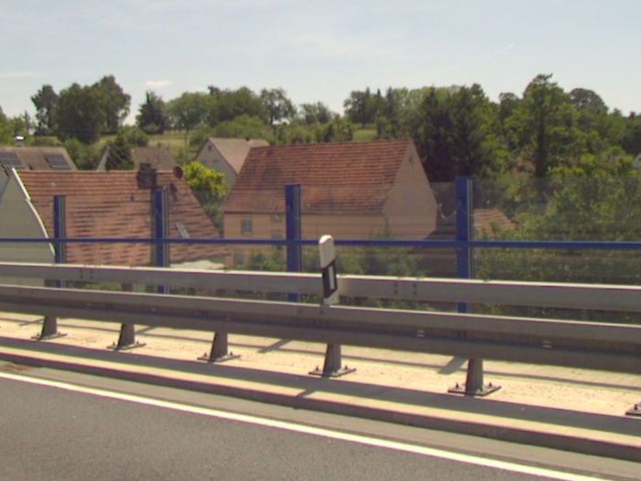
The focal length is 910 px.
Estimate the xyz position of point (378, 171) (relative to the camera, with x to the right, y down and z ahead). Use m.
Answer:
(4.29, -5.04, 68.31)

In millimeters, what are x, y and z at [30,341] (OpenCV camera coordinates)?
(-3291, 1105, 10117)

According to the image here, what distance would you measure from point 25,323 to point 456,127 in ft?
222

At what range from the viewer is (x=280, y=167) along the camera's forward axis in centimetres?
7387

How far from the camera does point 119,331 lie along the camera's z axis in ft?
30.8

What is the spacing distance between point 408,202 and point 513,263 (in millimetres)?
29085

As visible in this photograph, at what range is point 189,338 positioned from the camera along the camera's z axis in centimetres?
973

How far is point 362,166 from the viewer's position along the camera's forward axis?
69.5 metres

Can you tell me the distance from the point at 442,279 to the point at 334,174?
6361cm

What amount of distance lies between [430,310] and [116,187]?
52.7m

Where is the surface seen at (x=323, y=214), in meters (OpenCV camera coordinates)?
(0.21, -1.94, 68.29)

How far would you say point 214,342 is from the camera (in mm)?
9378

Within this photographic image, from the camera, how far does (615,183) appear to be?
39.8 m

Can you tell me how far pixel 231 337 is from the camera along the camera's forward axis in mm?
9498

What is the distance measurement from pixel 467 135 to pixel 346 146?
11.9 metres

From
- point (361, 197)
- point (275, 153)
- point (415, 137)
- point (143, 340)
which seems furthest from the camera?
point (415, 137)

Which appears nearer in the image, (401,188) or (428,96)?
(401,188)

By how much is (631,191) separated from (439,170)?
40421 mm

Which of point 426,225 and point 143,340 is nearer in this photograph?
point 143,340

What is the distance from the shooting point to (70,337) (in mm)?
10127

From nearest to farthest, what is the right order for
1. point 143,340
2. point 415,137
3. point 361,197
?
point 143,340, point 361,197, point 415,137

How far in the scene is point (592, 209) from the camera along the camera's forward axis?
3714 cm

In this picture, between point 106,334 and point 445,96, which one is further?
point 445,96
